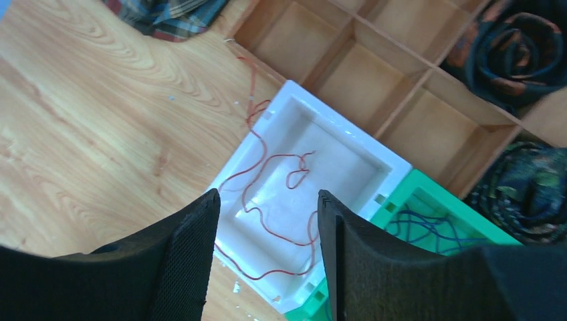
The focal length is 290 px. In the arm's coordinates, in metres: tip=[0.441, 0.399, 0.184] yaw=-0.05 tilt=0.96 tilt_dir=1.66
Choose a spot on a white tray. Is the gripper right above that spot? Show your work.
White tray: at (357, 168)
Going straight down, the gripper lands at: (304, 189)
Gap right in the image ≈ 0.055 m
Gap up in the image ≈ 0.022 m
Image right, in the arm's axes = (cos(yaw), sin(yaw)) = (cos(-0.05), sin(-0.05)) = (0.999, -0.050)
Image up, in the arm's axes = (-sin(yaw), cos(yaw)) = (0.050, 0.999)
Move = gap right × image right + gap up × image up = 0.055 × (0.999, -0.050) + 0.022 × (0.050, 0.999) = (0.056, 0.019) m
New position = tip + move = (0.441, 0.399) + (0.056, 0.019) = (0.497, 0.418) m
Length of the move = √(0.056² + 0.019²) = 0.059 m
Lined up (within 0.02 m)? 0.059 ≥ 0.02, so no
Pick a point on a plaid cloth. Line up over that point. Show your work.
Plaid cloth: at (507, 58)
Going straight down, the gripper lands at: (304, 189)
Gap right in the image ≈ 0.171 m
Gap up in the image ≈ 0.108 m
Image right, in the arm's axes = (cos(yaw), sin(yaw)) = (cos(-0.05), sin(-0.05)) = (0.999, -0.050)
Image up, in the arm's axes = (-sin(yaw), cos(yaw)) = (0.050, 0.999)
Move = gap right × image right + gap up × image up = 0.171 × (0.999, -0.050) + 0.108 × (0.050, 0.999) = (0.176, 0.099) m
New position = tip + move = (0.441, 0.399) + (0.176, 0.099) = (0.617, 0.498) m
Length of the move = √(0.176² + 0.099²) = 0.202 m
Lined up to begin with (within 0.02 m)? 0.202 ≥ 0.02, so no
